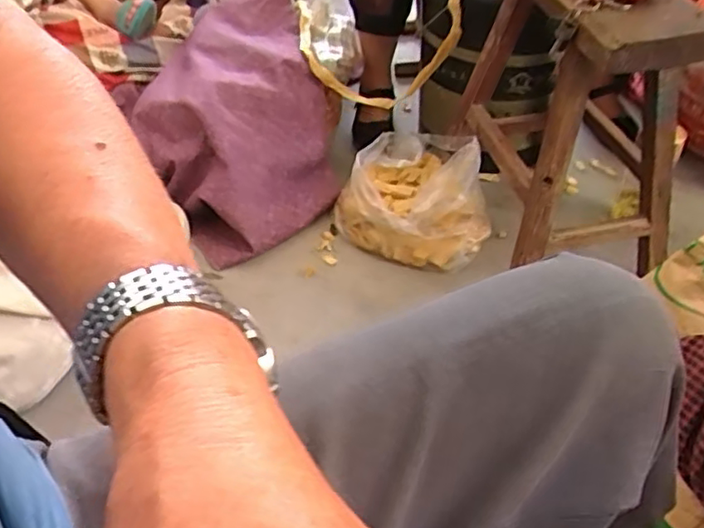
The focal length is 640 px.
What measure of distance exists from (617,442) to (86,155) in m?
0.28

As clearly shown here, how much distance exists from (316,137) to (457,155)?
25.0 cm

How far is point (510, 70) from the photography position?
1090 millimetres

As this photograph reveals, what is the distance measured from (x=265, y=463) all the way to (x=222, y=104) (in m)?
1.01

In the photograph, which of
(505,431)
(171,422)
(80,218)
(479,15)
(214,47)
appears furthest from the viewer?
(214,47)

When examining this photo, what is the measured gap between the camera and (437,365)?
1.038ft

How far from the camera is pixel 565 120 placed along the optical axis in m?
0.83

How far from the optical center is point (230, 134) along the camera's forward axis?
107.8 cm

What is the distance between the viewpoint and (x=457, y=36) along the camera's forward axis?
1058mm

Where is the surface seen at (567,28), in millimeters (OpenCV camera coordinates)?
(260, -284, 772)

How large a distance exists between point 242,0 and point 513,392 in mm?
1193

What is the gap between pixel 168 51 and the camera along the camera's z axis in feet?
4.90

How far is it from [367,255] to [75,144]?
868 millimetres

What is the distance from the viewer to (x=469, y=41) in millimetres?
1103

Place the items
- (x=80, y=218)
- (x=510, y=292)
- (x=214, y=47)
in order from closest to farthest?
(x=80, y=218) → (x=510, y=292) → (x=214, y=47)

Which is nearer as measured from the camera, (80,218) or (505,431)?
(80,218)

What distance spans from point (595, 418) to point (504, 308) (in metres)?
0.07

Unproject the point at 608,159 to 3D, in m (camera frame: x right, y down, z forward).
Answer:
(0.502, -0.204, 1.251)

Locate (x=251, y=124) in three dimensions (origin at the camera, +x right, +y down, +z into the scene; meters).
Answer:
(-0.173, -0.240, 1.100)

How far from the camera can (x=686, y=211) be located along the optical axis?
1.18 meters

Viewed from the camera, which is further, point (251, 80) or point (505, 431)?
point (251, 80)

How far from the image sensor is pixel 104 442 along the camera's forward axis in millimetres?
326

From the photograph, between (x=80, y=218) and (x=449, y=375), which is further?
(x=449, y=375)
